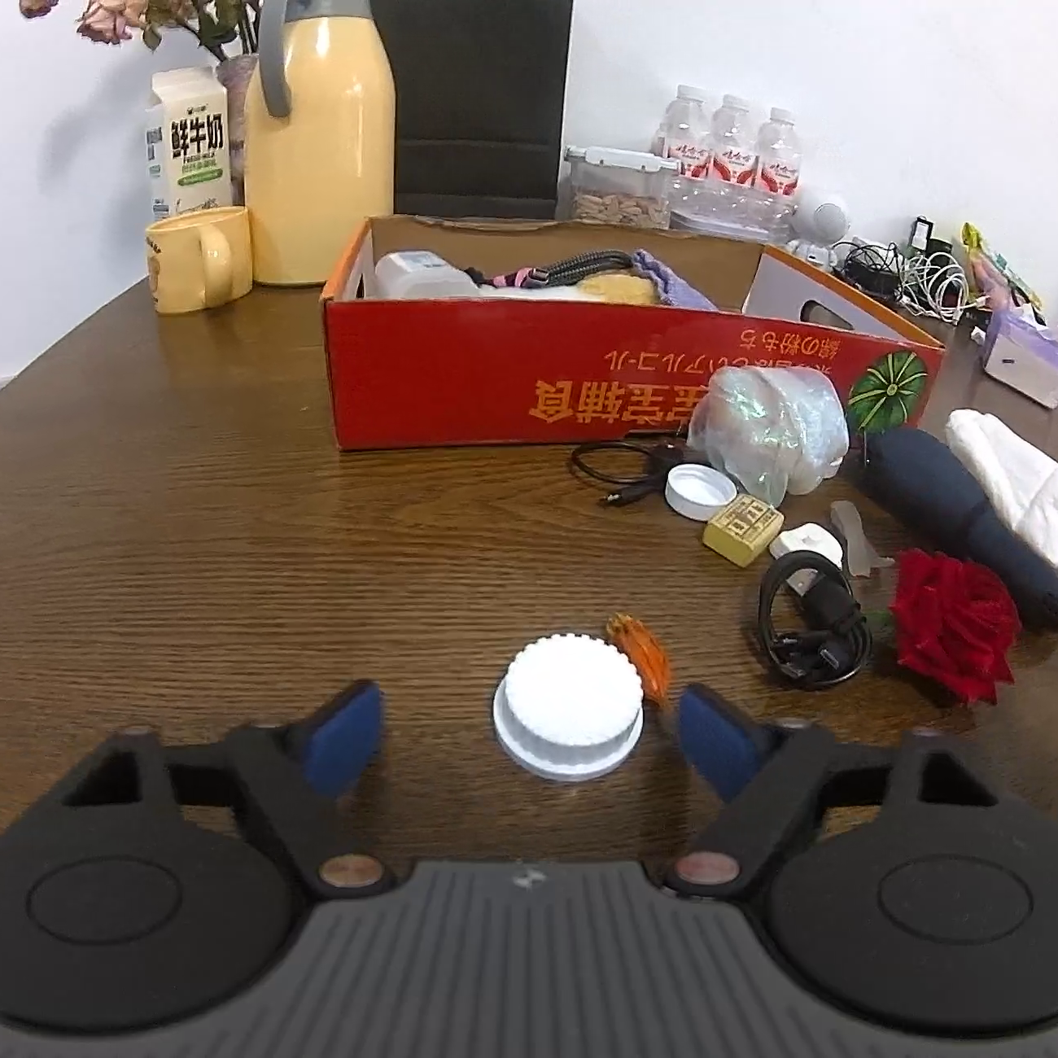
If a robot told to pick up whichever of the yellow block at (744, 530) or the white ribbed bottle cap at (569, 717) is on the right grabbed the wrong one, which did it grab?
the white ribbed bottle cap
If the yellow jug at (321, 147) were put where the white lid at (699, 489) is and the white lid at (699, 489) where the yellow jug at (321, 147) is, would the white lid at (699, 489) be moving away from the camera?
yes
Was the camera aimed too far left to have the yellow block at (744, 530) centred?
yes
To get the white ribbed bottle cap at (569, 717) sharp after focusing on the white lid at (699, 489), would the focus have to move closer in?
yes
If I crop a thin strip at a time from the left side, which of the orange wrapper at (642, 652) or the yellow jug at (321, 147) stays in the picture longer?
the orange wrapper
